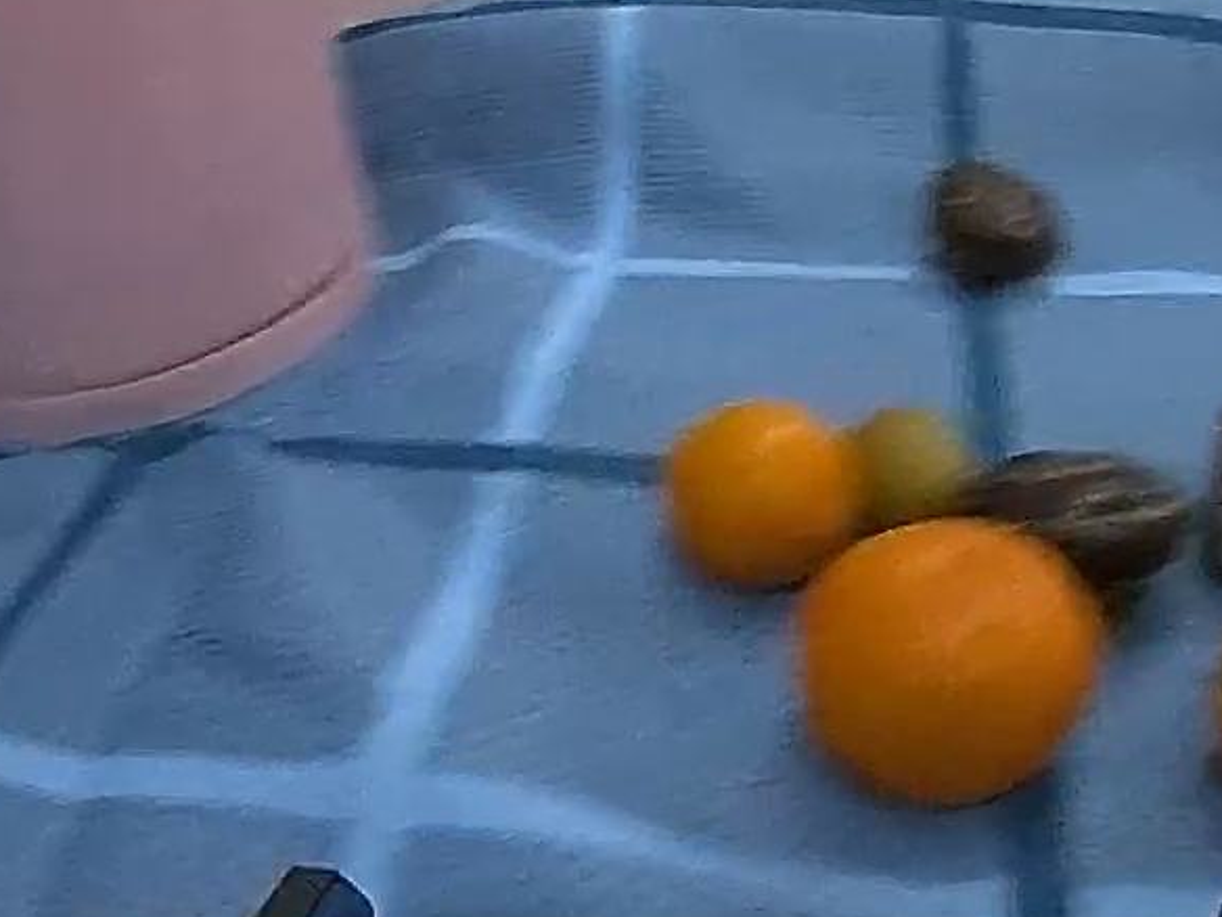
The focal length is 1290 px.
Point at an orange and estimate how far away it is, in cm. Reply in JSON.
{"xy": [942, 647], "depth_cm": 18.8}
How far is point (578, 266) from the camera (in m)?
0.35
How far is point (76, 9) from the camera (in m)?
0.24
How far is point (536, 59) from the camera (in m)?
0.38
